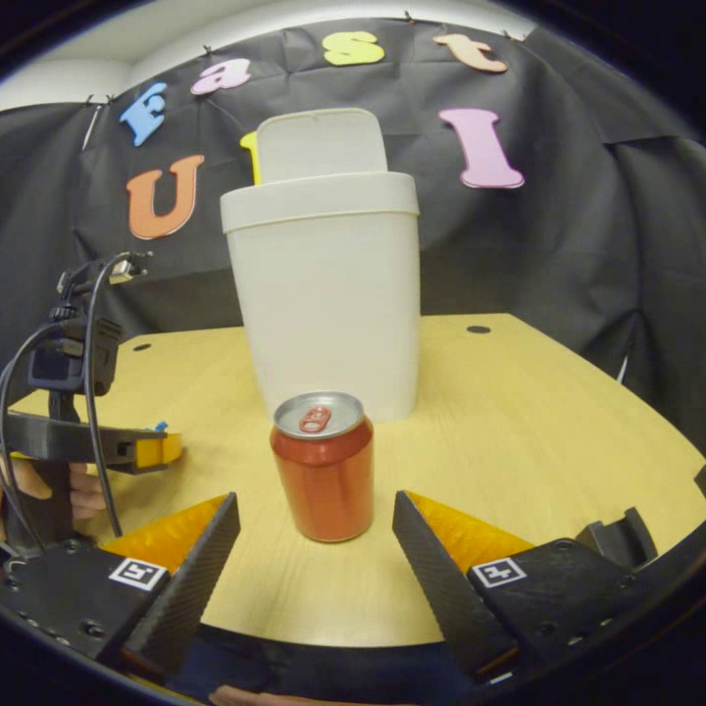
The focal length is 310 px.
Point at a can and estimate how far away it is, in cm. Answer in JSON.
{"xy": [324, 465], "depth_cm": 16.8}
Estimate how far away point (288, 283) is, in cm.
29.6
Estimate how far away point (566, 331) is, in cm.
65.5
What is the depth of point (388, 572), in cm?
16.4
